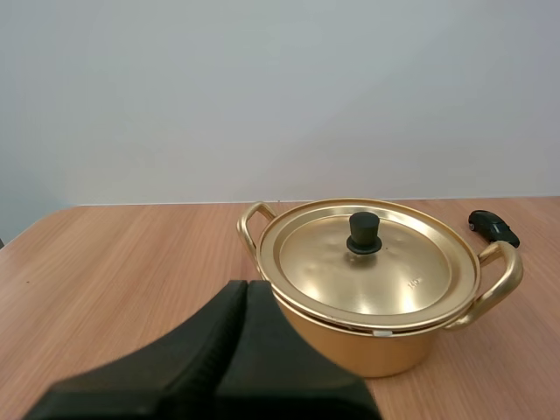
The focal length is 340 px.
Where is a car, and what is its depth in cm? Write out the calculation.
Location: (493, 227)
Edges: (470, 213), (517, 247)
Apparent size = √((517 − 470)² + (247 − 213)²) = 58 px
Physical size ≈ 6.4 cm
Distance from the camera = focal length × physical size ÷ apparent size = 340 × 6.4 ÷ 58 = 37.5 cm
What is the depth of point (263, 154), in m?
0.474
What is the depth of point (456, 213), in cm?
46.4
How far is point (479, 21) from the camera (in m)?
0.392
